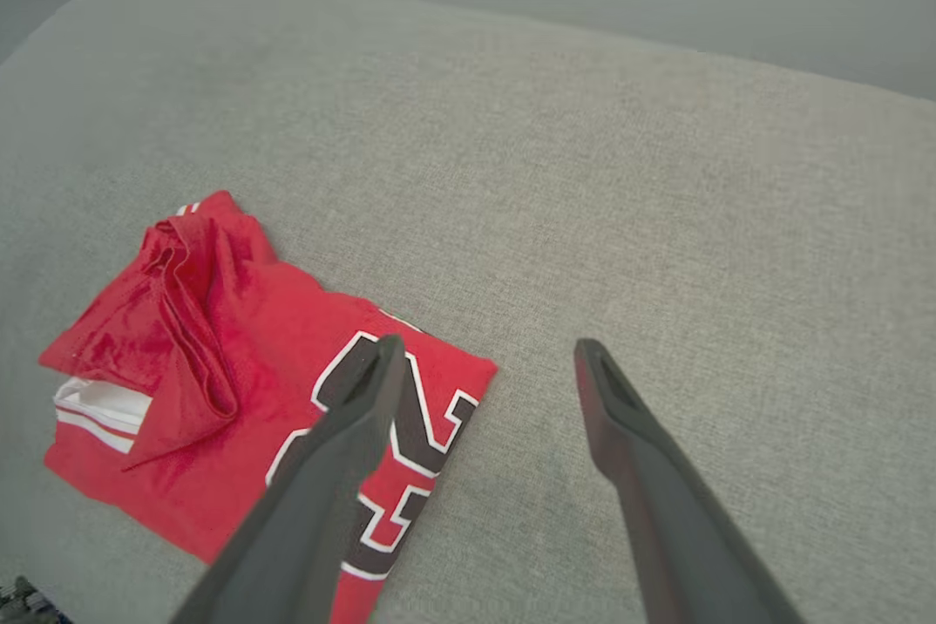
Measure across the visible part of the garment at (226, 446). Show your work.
Real span ~ 15.6 cm
Endpoints: (173, 542), (317, 283)
Span in the image = sqrt((317 - 173)**2 + (542 - 283)**2) = 296 px
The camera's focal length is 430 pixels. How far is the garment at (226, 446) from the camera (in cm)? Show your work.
Distance = focal length * real span / span in the image = 430 * 15.6 / 296 = 22.7 cm
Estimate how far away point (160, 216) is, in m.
0.29
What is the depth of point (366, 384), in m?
0.09
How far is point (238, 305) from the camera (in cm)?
23.8
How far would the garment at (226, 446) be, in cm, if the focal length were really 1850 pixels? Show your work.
Distance = focal length * real span / span in the image = 1850 * 15.6 / 296 = 97.5 cm
